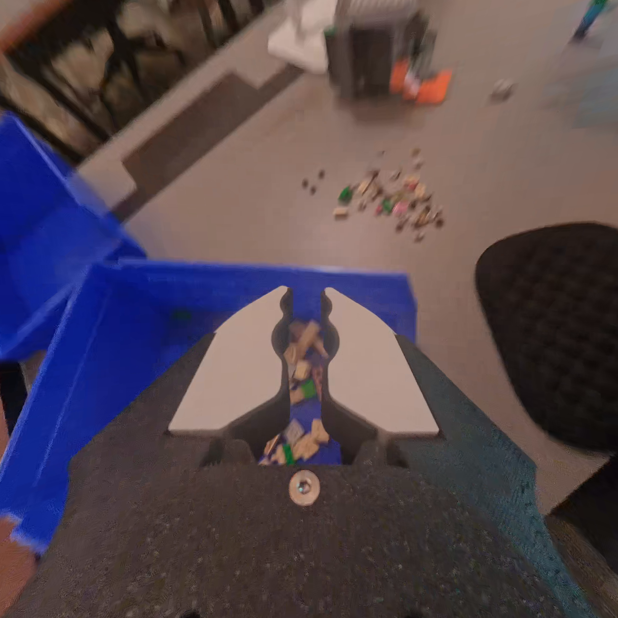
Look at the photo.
<question>distance from camera to the blue bin at pixel (234, 267)?
Options: 33 cm | 7 cm | 12 cm | 20 cm</question>
<answer>20 cm</answer>
<question>distance camera the spot at (238, 416)
Options: 12 cm | 3 cm | 7 cm | 23 cm</question>
<answer>7 cm</answer>
<question>Between the spot at (533, 223) and the spot at (593, 465), what's closest to the camera?
Options: the spot at (593, 465) | the spot at (533, 223)</question>
<answer>the spot at (593, 465)</answer>
<question>What is the true 3D distance from the spot at (238, 416) to the blue bin at pixel (234, 267)?
Options: 15 cm | 8 cm</question>
<answer>15 cm</answer>
<question>what is distance of the spot at (471, 360) to the camera
Options: 206 cm | 48 cm | 100 cm | 23 cm</question>
<answer>23 cm</answer>
<question>Find the distance between the spot at (533, 223) and the spot at (414, 365).
Options: 13 cm | 114 cm | 27 cm | 56 cm</question>
<answer>27 cm</answer>
